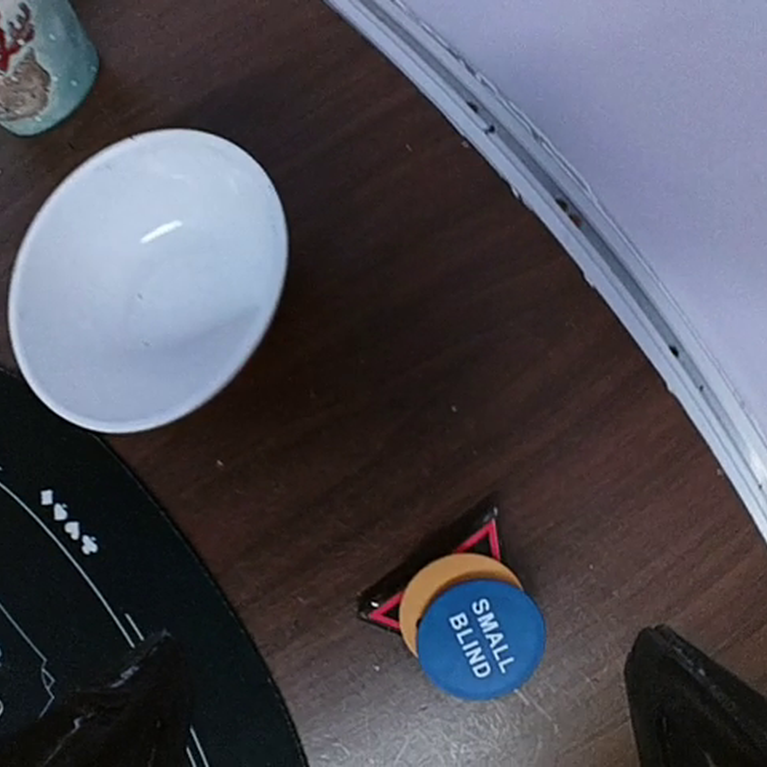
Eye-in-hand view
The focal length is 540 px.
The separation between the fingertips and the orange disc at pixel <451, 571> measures 10.4 centimetres.
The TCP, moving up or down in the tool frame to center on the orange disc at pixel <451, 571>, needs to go 5.5 centimetres down.
